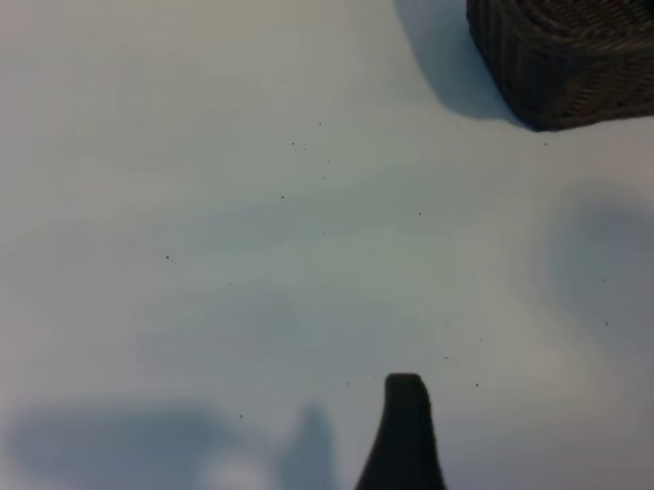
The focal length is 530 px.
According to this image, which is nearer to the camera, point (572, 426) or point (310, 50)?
point (572, 426)

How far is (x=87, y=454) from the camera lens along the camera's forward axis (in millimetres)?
238

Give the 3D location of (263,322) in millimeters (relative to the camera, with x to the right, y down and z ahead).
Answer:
(-36, 46, 271)

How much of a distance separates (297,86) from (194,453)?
232mm

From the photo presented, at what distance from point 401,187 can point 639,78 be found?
0.151 m

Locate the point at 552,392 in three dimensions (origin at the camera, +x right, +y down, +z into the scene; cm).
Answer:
(10.6, 7.8, 25.7)

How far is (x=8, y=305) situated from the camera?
271 mm

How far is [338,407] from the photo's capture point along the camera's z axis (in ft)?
0.822

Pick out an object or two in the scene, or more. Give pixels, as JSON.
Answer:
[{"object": "basket", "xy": [572, 61]}]

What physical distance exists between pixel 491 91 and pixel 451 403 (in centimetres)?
21.2

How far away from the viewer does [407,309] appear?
0.276 metres

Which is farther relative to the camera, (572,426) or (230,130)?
(230,130)

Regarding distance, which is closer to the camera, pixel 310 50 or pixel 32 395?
pixel 32 395

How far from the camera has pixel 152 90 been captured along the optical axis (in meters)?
0.349

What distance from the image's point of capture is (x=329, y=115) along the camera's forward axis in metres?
0.343

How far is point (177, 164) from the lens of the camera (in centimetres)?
31.9

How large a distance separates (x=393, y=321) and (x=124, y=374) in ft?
0.443

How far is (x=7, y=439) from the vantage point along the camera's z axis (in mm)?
240
